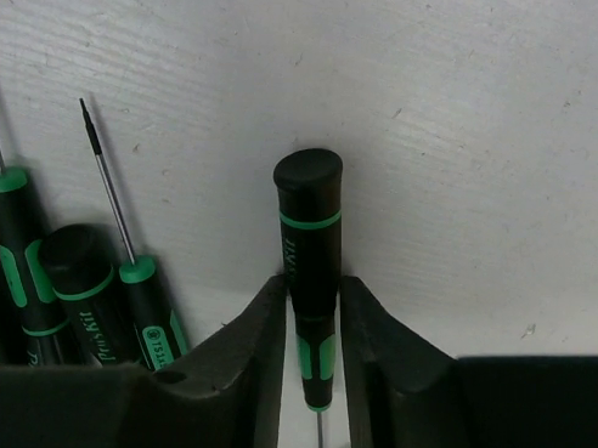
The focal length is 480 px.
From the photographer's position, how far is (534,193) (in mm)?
133

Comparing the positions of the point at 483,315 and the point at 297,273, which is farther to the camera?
the point at 483,315

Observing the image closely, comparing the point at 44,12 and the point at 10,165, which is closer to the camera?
the point at 44,12

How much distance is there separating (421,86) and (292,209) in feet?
0.145

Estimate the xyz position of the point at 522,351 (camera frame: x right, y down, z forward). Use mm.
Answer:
(79, 45, 167)

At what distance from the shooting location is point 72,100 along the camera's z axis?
0.394 ft

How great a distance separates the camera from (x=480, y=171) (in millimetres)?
129

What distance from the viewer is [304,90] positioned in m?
0.118

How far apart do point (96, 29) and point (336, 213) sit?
2.82 inches

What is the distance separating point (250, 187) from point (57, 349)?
0.082 m

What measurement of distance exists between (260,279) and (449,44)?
0.086 m

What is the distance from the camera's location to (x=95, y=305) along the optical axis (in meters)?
0.138

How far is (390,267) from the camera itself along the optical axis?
0.484 feet

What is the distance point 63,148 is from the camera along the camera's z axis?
5.02 inches

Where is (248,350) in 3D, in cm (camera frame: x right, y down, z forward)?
(-0.9, 2.3, 8.8)

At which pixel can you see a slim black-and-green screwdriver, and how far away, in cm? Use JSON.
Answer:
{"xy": [310, 244], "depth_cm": 12.4}

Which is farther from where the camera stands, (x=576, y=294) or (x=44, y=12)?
(x=576, y=294)

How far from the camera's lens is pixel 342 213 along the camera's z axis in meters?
0.137
